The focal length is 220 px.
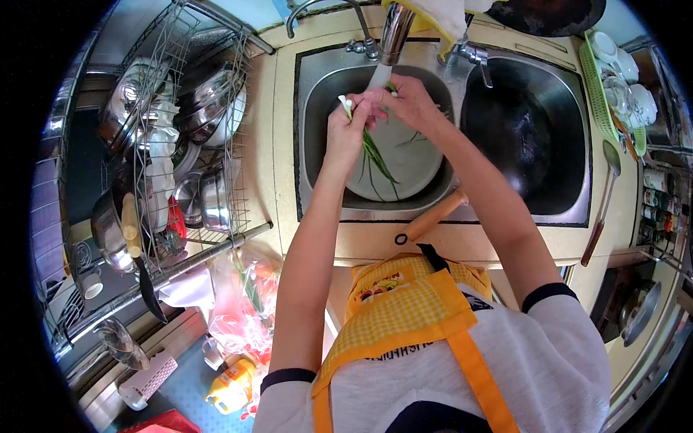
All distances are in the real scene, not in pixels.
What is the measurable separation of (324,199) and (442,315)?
20.5 centimetres

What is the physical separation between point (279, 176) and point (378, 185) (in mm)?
240

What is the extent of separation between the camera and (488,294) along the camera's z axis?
0.38m

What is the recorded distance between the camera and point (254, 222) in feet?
1.71

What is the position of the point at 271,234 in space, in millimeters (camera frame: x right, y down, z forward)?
(-247, 14, 525)

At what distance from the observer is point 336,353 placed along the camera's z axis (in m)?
0.20

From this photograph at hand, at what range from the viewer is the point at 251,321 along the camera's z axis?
48.6cm

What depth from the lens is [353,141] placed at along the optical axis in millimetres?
283

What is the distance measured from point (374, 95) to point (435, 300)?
0.27m

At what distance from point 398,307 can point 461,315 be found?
2.74 inches

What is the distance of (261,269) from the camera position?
0.51 m

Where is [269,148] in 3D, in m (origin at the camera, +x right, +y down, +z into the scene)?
(-0.240, -0.196, 0.472)

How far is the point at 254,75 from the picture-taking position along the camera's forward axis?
0.43 m

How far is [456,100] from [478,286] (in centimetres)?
38.0

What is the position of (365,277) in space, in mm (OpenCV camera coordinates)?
(-8, 92, 422)

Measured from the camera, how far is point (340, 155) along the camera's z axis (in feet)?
0.93

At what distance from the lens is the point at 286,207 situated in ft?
1.66
